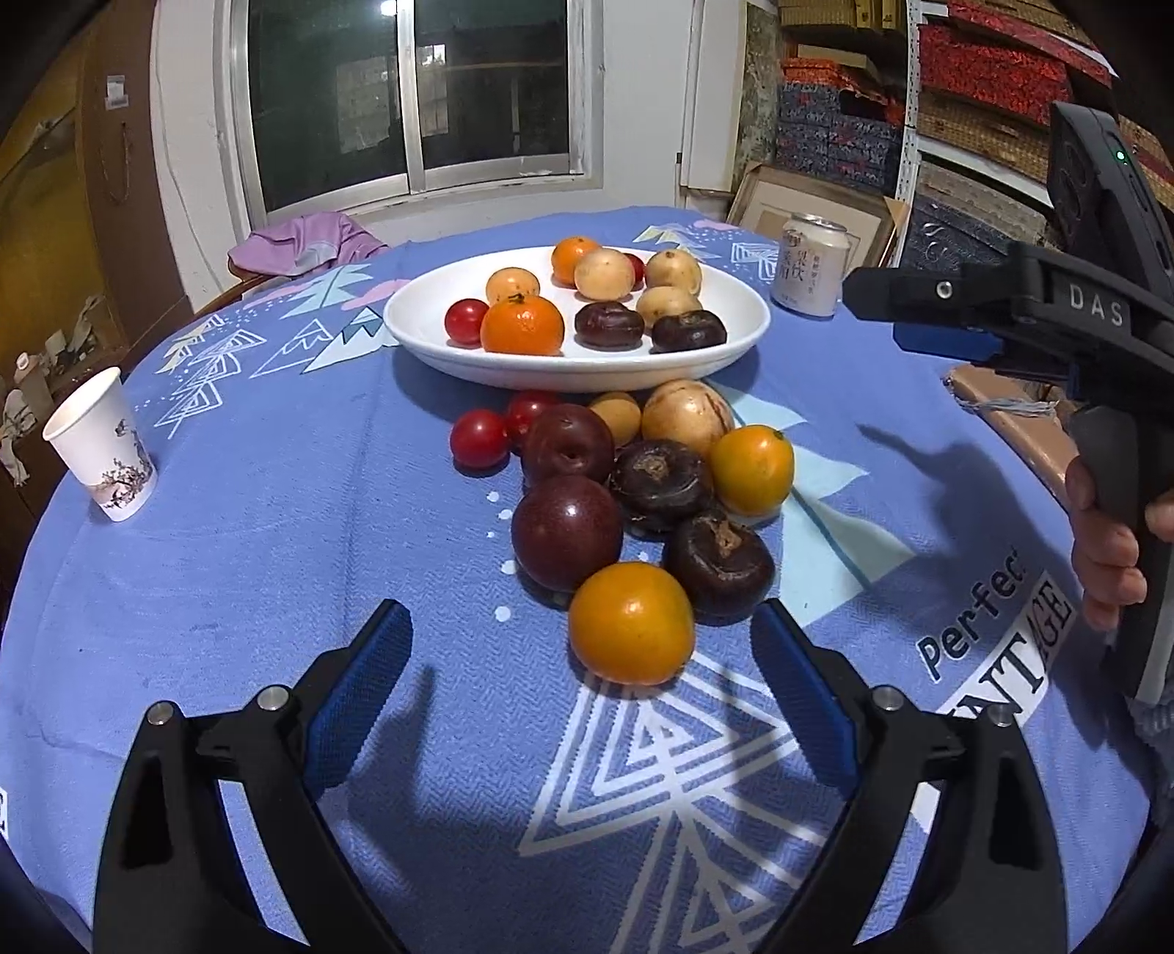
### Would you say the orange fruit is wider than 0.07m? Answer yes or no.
no

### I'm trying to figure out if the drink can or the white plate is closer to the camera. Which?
the white plate

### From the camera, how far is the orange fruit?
0.119m

